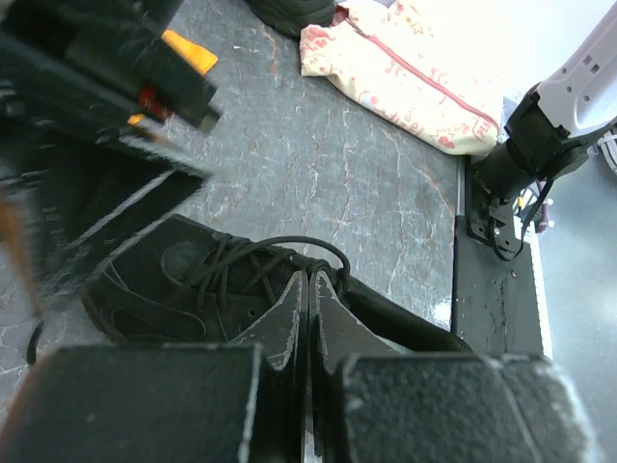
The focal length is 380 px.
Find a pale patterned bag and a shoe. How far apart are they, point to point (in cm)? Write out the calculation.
Pale patterned bag: at (403, 60), depth ≈ 51.6 cm
Shoe: at (287, 16), depth ≈ 48.2 cm
Gap in the image plane ≈ 16.2 cm
Depth gap = 51.6 - 48.2 = 3.4 cm
Total distance = √(gap in the image plane² + depth gap²) = √(16.2² + 3.4²) = 16.6 cm
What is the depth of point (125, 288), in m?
0.224
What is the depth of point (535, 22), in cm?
61.7
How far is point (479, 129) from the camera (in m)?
0.500
